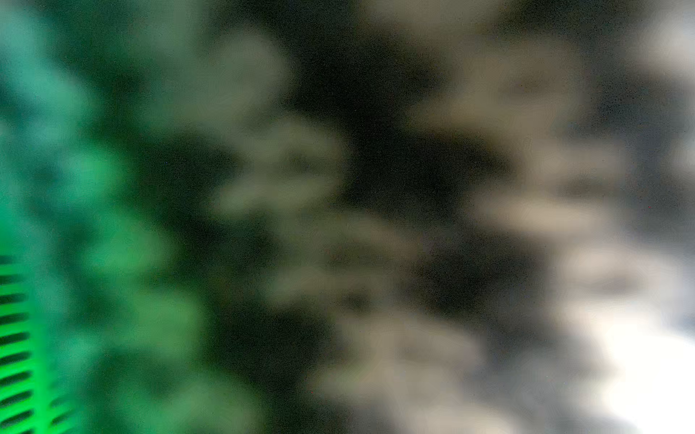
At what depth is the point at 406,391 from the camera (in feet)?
0.07

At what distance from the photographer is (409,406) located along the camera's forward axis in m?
0.02

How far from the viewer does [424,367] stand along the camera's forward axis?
2.0cm

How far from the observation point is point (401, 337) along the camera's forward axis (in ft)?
0.07
